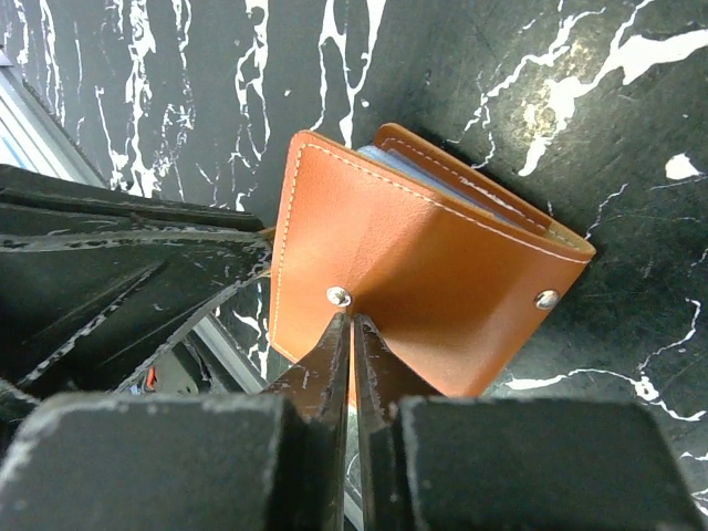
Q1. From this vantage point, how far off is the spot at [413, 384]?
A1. About 8.7 cm.

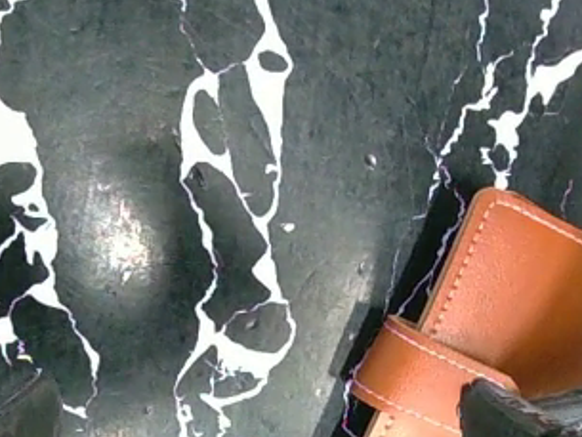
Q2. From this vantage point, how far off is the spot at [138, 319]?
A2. About 16.7 cm.

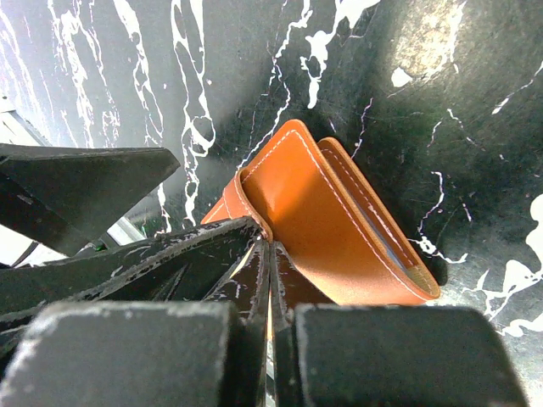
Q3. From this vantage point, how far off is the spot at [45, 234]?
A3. About 15.9 cm.

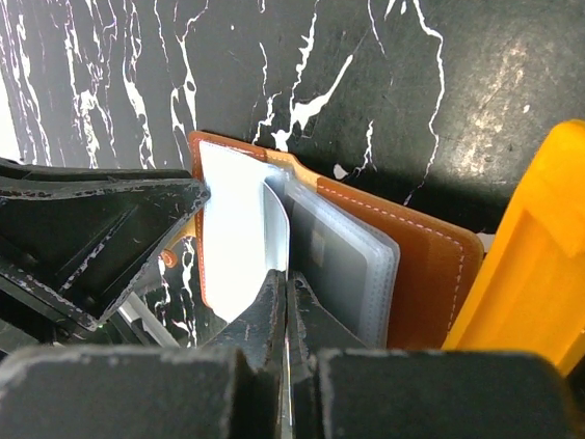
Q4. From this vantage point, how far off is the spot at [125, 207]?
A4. About 18.2 cm.

